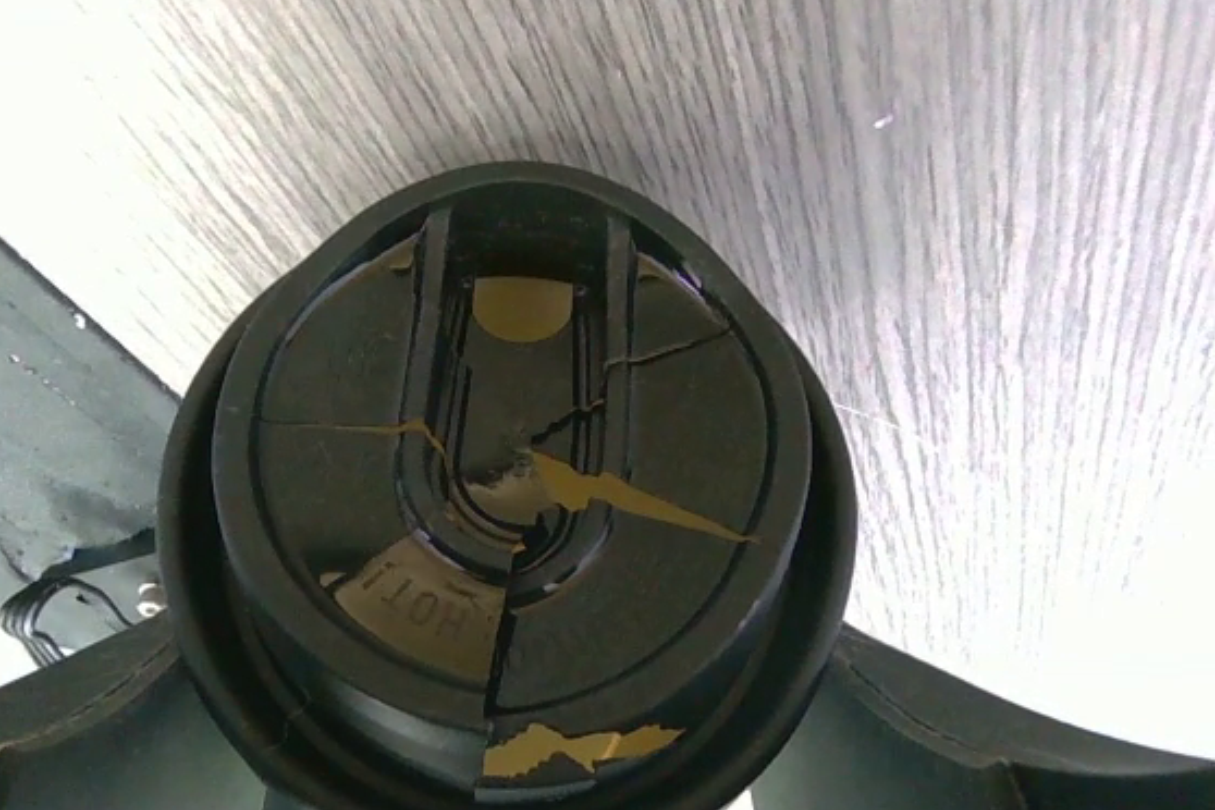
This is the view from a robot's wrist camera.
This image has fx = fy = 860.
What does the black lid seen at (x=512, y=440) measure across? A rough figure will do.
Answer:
Around 73 millimetres
